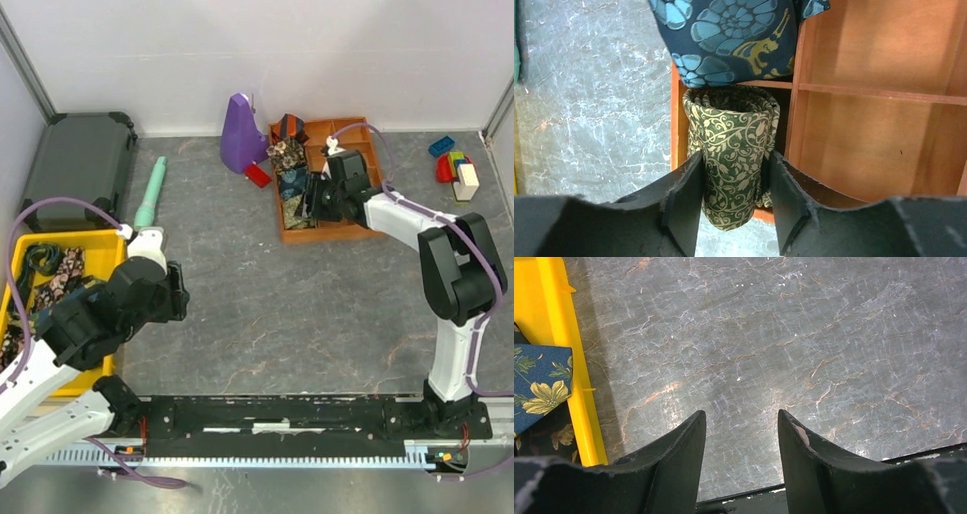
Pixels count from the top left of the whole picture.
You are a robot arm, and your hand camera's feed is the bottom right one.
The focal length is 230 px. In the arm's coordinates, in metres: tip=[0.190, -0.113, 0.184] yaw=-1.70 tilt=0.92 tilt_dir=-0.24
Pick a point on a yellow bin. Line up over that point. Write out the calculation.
Yellow bin: at (579, 394)
Where the gripper would land: (724, 402)
Offset right in the image: about -0.155 m
Offset up in the image: about 0.015 m
Image right, in the arm's axes = (cos(yaw), sin(yaw)) = (cos(-1.70), sin(-1.70)) = (-0.129, -0.992)
Image up, in the arm's axes = (-sin(yaw), cos(yaw)) = (0.992, -0.129)
Move = offset right * image right + offset up * image up = -0.155 * (-0.129, -0.992) + 0.015 * (0.992, -0.129) = (0.035, 0.152) m
New position = tip + move = (0.190, -0.113) + (0.035, 0.152) = (0.225, 0.039) m
Distance to move = sqrt(0.035^2 + 0.152^2) = 0.156 m
Lined up already (within 0.02 m)? 0.156 >= 0.02, so no
